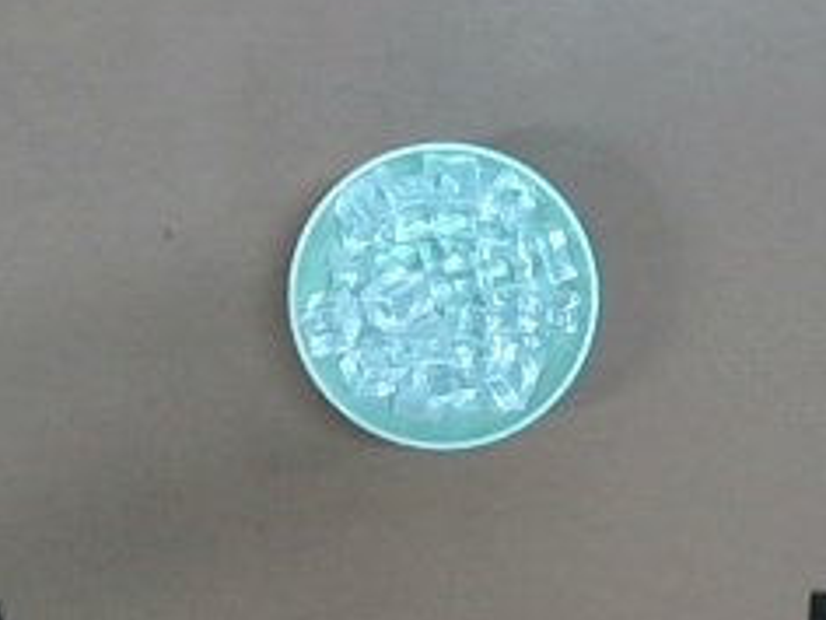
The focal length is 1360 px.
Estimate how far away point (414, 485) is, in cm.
64.6
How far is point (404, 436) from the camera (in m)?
0.60
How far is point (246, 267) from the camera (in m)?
0.64
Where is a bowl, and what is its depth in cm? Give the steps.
Position in the image: (316, 331)
Endpoints: (288, 295), (600, 295)
Size in pixels = 600 − 288 = 312 px
Physical size ≈ 13.7 cm
Depth = focal length × physical size ÷ size in pixels = 1360 × 13.7 ÷ 312 = 59.7 cm
